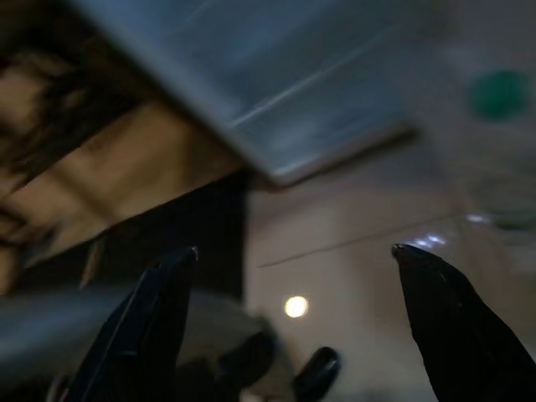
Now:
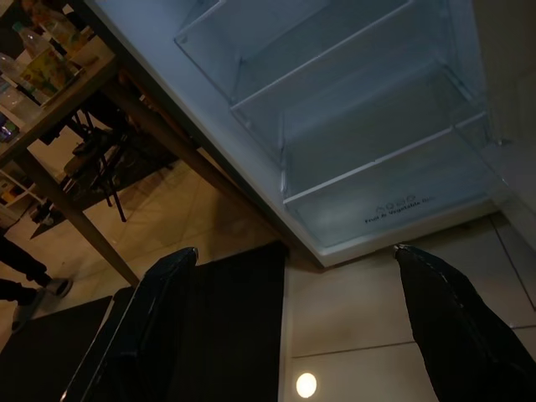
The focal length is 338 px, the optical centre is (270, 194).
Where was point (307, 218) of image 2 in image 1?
[259, 142]
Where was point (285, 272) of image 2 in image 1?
[246, 196]
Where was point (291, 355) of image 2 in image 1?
[255, 265]
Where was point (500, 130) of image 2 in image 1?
[404, 41]
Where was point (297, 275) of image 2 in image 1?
[258, 198]
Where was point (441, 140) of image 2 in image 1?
[367, 56]
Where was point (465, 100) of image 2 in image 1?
[390, 15]
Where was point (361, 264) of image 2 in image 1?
[312, 182]
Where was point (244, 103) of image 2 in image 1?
[186, 32]
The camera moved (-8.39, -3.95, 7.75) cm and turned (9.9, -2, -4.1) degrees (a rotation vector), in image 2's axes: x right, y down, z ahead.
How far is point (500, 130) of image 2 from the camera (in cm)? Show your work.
Same point in image 1: (404, 41)
Lens distortion: small
With the camera's turn undone = (404, 41) rotated by (-9.9, 2, 4.1) degrees = (418, 115)
Disparity in x = 418 - 500 = -82 px
Pixels from centre = 418 - 270 = 148 px
Depth = (focal length * move right - pixels from centre * move ahead) / disparity = (338 * (-8.39) - 148 * 7.75) / (-82) = (-2835.82 - 1147) / (-82) = -3982.82 / (-82) = 48.6 cm
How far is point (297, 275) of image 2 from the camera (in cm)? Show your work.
Same point in image 1: (258, 198)
Lens distortion: small
With the camera's turn undone = (258, 198) rotated by (-9.9, 2, 4.1) degrees = (267, 257)
Disparity in x = 267 - 297 = -30 px
Pixels from centre = 267 - 270 = -3 px
Depth = (focal length * move right - pixels from centre * move ahead) / disparity = (338 * (-8.39) - (-3) * 7.75) / (-30) = (-2835.82 - (-23.25)) / (-30) = -2812.57 / (-30) = 93.8 cm
